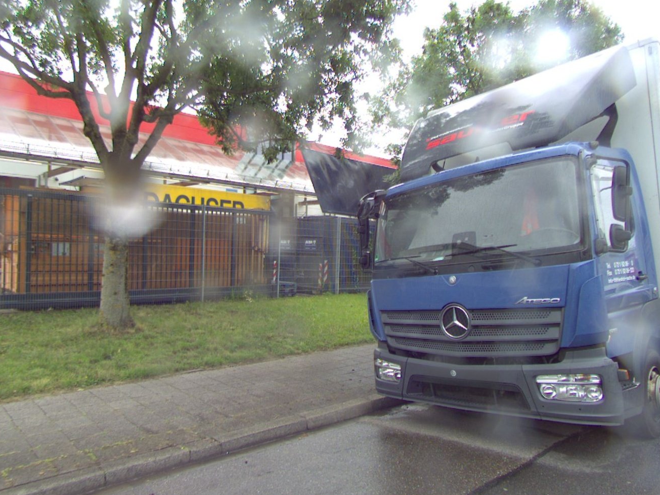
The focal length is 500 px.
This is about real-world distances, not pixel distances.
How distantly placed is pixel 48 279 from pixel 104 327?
3.81 meters

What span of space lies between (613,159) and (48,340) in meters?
7.52

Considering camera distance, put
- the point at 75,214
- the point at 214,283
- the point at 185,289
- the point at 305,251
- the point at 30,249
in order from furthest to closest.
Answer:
the point at 305,251
the point at 214,283
the point at 185,289
the point at 75,214
the point at 30,249

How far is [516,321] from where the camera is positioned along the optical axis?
13.9ft

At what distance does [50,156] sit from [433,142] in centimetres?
1748

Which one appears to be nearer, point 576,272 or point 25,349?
point 576,272

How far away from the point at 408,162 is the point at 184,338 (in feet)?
15.6

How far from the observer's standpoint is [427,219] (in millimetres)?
6331

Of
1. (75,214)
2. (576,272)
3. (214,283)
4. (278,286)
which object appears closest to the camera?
(576,272)

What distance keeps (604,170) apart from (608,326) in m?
1.97

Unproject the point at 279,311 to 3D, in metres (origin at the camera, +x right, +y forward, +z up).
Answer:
(-1.17, 11.45, -1.41)

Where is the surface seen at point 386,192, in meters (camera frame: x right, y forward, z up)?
(0.59, 5.48, 0.56)

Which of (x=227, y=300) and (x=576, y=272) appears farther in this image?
(x=227, y=300)

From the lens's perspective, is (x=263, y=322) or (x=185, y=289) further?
(x=185, y=289)

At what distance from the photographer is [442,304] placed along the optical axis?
4695 mm

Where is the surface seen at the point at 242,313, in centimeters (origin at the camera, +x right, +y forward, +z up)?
(-197, 1104, -143)

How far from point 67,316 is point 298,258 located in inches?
359

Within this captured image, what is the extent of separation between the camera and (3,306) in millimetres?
9366

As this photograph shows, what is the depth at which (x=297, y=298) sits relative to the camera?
1408cm

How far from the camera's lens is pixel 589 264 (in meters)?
4.02

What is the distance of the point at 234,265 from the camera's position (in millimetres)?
13749

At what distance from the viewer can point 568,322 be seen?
4.04m

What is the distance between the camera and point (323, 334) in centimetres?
914
